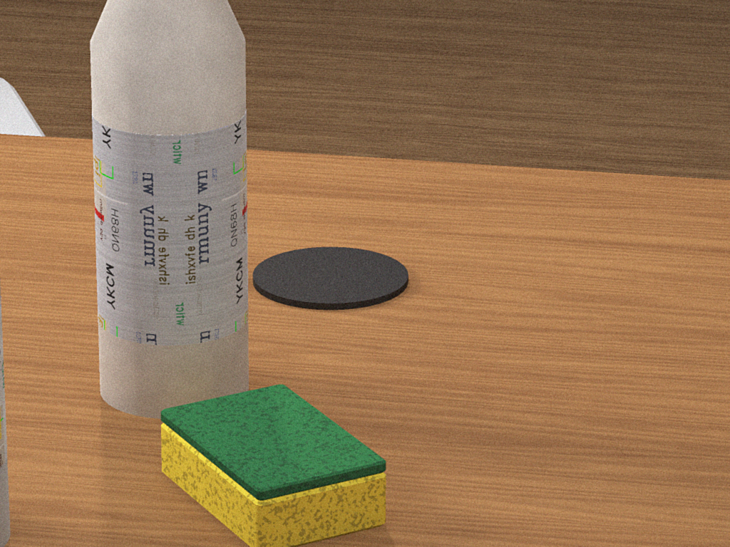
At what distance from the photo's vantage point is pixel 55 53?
447.7cm

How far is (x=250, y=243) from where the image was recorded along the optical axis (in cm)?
180.5

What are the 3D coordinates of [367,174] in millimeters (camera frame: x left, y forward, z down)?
(-2, 1917, -61)

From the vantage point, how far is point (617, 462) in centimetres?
152.7

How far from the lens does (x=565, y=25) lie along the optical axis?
4612 millimetres

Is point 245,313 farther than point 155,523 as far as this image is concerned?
Yes

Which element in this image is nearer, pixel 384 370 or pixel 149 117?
pixel 149 117

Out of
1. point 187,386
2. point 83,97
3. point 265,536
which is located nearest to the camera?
point 265,536

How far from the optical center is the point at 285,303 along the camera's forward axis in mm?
1716

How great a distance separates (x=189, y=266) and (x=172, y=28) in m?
0.121

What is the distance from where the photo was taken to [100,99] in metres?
1.530

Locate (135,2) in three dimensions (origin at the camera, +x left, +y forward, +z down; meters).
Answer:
(0.110, 1.510, -0.130)

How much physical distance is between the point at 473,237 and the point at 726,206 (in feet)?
0.527

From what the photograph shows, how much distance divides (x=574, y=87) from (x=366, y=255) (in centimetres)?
258.8

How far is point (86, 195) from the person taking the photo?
1.879 metres

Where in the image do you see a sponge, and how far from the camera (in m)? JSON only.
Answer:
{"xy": [273, 468], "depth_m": 1.439}

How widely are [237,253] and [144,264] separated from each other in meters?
0.049

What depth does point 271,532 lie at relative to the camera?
1.427 meters
